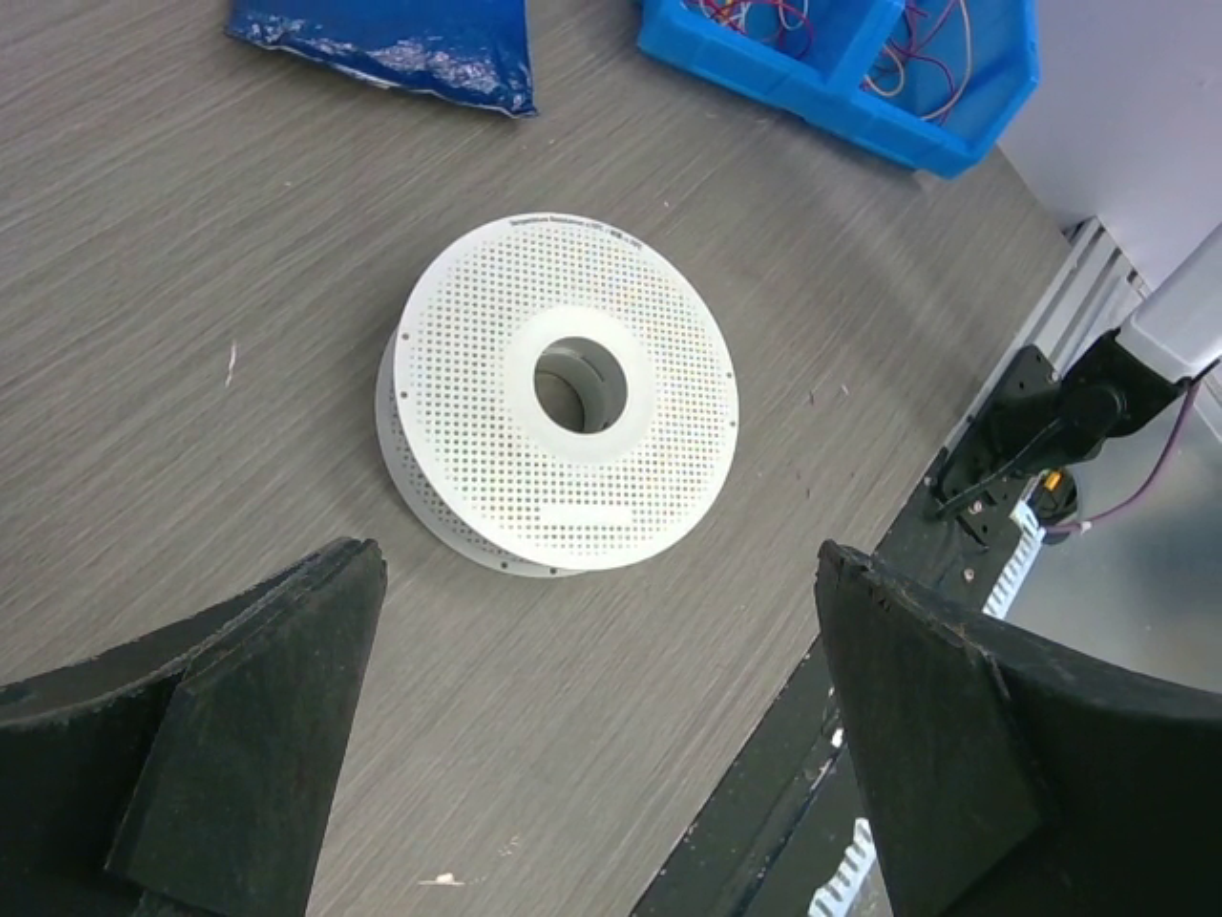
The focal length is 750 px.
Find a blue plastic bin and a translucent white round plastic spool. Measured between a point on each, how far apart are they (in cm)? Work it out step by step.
Blue plastic bin: at (816, 86), depth ≈ 55.3 cm
Translucent white round plastic spool: at (527, 495), depth ≈ 37.9 cm
Difference in the image plane ≈ 35.4 cm
Depth difference = 55.3 − 37.9 = 17.4 cm
Straight-line distance = √(difference in the image plane² + depth difference²) = √(35.4² + 17.4²) = 39.4 cm
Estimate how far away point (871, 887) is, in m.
0.496
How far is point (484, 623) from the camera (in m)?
0.424
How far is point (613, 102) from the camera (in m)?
0.536
